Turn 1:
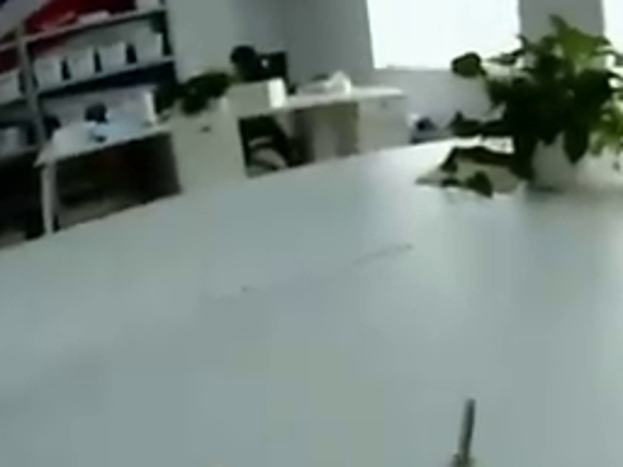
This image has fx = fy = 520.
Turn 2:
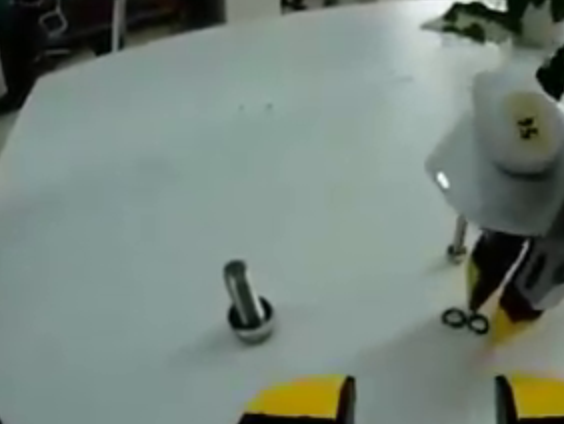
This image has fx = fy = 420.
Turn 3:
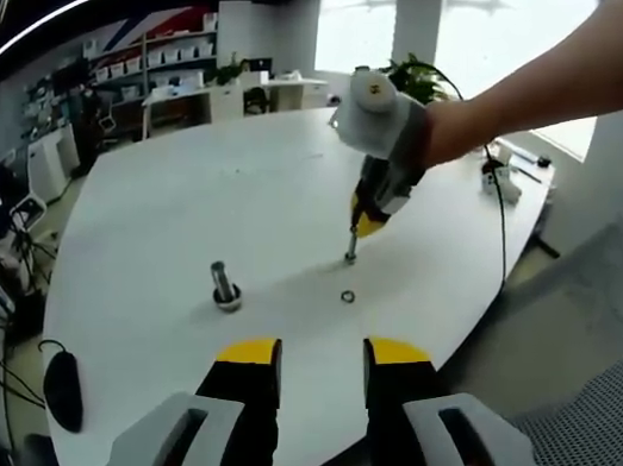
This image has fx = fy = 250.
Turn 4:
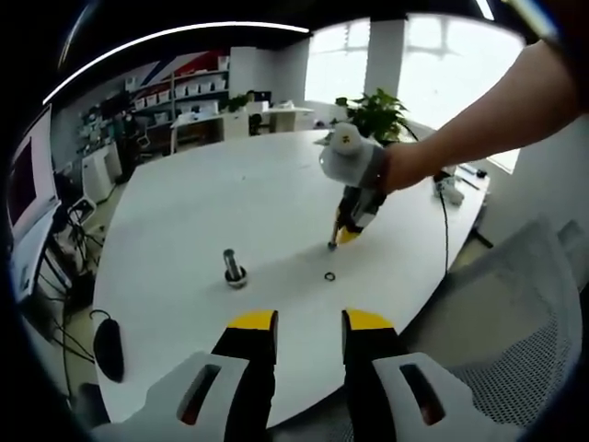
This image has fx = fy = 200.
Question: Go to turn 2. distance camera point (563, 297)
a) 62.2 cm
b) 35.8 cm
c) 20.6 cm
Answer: c) 20.6 cm

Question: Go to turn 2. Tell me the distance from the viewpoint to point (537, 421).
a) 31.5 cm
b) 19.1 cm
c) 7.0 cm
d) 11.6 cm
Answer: c) 7.0 cm

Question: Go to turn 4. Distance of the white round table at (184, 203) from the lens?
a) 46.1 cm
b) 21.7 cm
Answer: a) 46.1 cm

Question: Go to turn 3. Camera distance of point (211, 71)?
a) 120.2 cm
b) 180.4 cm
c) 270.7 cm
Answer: c) 270.7 cm

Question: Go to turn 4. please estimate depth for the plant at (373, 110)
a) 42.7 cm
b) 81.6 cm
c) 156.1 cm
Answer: b) 81.6 cm

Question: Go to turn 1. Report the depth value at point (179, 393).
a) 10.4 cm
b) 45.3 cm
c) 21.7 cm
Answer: b) 45.3 cm

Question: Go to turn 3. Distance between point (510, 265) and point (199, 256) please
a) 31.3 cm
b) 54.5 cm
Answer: b) 54.5 cm

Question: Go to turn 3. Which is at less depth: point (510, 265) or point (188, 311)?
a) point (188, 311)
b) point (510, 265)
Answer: a) point (188, 311)

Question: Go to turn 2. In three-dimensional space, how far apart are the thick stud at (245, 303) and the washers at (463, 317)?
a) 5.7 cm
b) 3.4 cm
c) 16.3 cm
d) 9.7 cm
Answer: c) 16.3 cm

